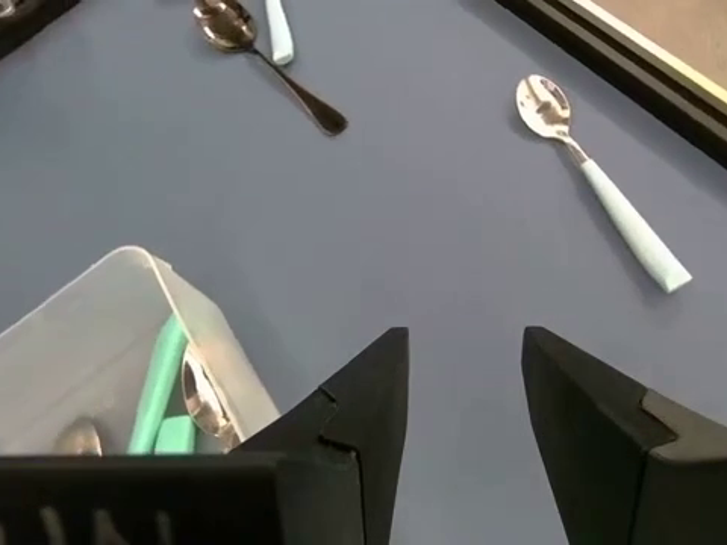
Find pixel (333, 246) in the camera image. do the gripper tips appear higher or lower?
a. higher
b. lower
b.
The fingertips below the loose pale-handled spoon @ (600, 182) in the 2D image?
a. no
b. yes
b.
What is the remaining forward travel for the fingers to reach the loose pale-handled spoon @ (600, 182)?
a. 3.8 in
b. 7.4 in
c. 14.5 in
b.
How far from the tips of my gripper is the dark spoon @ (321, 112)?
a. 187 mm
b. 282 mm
b.
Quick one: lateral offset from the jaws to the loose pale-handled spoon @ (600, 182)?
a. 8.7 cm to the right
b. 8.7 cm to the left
a.
